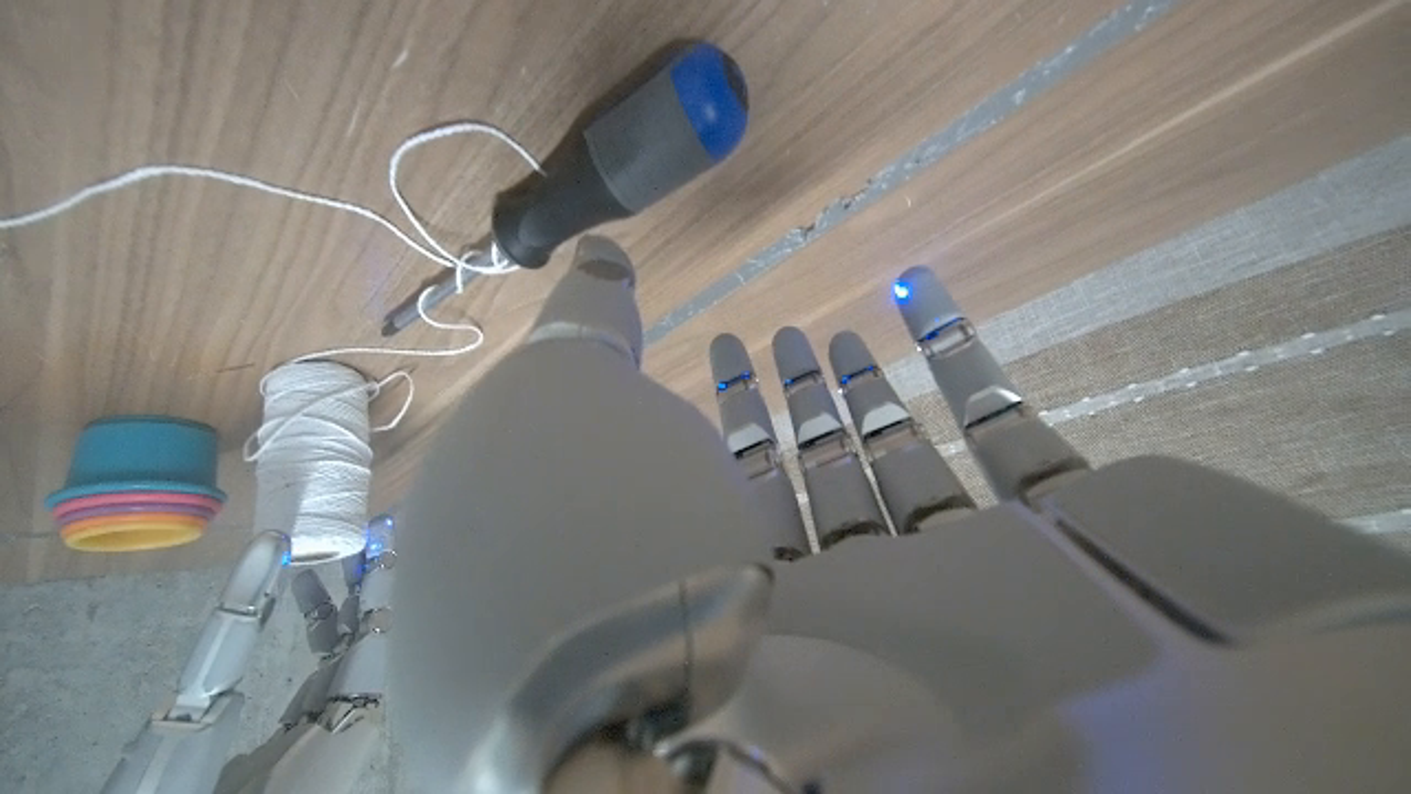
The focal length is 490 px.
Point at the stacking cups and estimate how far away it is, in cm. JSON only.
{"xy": [135, 479], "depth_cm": 28.7}
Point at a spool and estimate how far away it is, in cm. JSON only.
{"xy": [316, 451], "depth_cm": 27.3}
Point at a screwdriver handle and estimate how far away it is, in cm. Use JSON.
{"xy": [629, 153], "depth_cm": 16.5}
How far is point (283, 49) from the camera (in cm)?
14.4
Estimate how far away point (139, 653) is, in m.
0.627
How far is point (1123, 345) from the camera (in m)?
0.377
